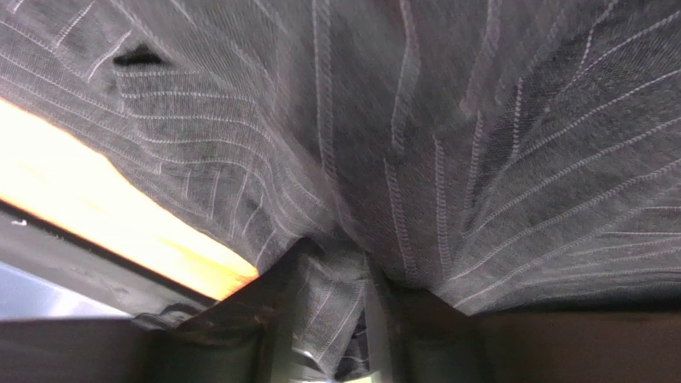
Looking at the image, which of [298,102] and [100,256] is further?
[100,256]

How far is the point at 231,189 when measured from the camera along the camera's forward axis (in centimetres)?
16.6

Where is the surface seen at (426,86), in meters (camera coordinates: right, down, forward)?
(0.020, -0.024, 0.094)

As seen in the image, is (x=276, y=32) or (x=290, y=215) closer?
(x=276, y=32)

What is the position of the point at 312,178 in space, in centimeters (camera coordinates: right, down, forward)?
(-0.8, -0.4, 11.9)

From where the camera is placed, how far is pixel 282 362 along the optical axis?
0.286 feet

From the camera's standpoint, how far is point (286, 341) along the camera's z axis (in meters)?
0.093

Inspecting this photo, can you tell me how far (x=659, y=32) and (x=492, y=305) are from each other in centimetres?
15.3

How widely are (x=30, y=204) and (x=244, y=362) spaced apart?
0.292 m

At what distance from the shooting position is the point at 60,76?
136 millimetres

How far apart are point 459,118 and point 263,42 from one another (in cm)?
5.0

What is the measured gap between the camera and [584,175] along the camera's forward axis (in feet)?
0.395

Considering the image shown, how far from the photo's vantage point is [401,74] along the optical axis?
0.301 feet

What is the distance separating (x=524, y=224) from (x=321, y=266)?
0.072 meters

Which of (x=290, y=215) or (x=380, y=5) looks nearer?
(x=380, y=5)

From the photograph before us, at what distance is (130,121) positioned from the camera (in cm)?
14.4

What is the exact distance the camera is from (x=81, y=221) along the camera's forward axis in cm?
27.6

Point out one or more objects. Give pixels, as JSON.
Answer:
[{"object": "pinstriped cloth", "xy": [338, 306]}]
